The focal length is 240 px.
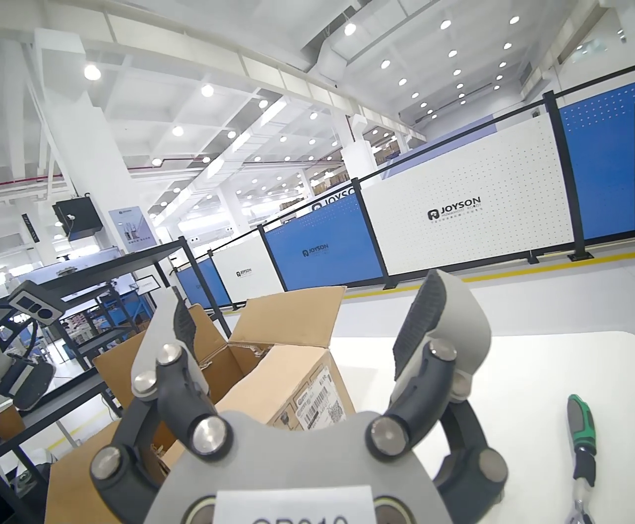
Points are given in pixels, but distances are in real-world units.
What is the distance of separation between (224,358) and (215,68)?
11.939ft

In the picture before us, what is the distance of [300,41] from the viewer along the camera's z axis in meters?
3.594

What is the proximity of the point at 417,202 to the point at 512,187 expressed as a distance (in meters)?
0.718

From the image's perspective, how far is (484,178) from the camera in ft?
5.983

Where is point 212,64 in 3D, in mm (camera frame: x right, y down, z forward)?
(-1219, -2447, 2837)

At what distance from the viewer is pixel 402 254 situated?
95.36 inches

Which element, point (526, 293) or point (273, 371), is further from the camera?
point (526, 293)

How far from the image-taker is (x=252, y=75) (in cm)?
328.8

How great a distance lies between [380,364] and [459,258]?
6.711 ft

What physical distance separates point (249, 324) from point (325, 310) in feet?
0.722

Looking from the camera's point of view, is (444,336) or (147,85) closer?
(444,336)

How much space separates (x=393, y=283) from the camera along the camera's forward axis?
8.347 feet

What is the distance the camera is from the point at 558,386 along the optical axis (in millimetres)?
306

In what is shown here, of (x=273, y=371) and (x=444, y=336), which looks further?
(x=273, y=371)

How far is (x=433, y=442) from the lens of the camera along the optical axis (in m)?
0.319

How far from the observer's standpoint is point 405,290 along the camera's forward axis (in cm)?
232.5

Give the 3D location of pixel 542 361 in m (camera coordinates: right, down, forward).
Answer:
(0.371, 0.161, 0.353)

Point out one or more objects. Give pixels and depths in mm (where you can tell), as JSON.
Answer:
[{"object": "table", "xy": [544, 367], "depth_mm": 342}, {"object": "box", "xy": [278, 347], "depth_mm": 426}, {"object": "wrench", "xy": [582, 435]}]
